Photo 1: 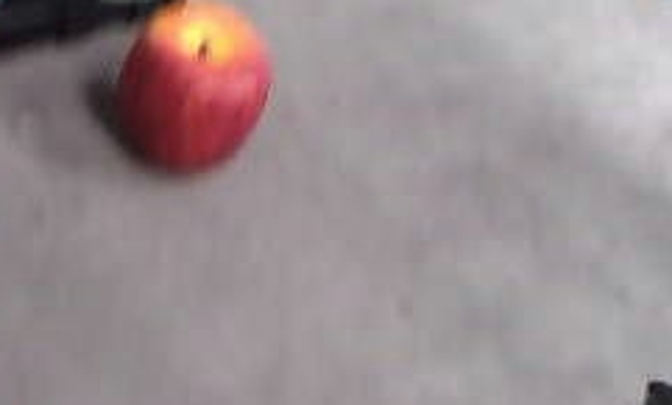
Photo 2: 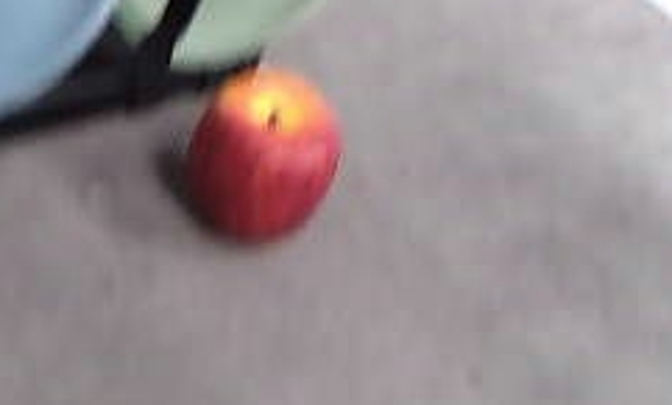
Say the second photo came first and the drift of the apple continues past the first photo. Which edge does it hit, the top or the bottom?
the top

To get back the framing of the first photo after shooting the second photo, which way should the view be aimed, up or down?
down

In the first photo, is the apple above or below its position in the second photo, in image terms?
above

